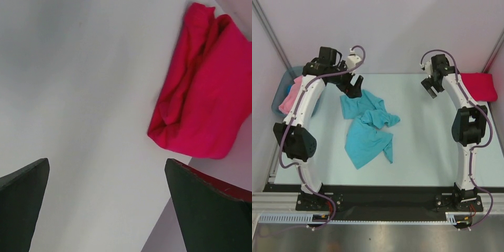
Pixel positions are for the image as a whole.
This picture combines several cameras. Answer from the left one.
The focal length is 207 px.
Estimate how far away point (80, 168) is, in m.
0.291
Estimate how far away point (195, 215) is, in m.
0.100
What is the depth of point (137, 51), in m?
0.267
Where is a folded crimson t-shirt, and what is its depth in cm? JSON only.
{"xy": [210, 89], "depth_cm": 30.5}
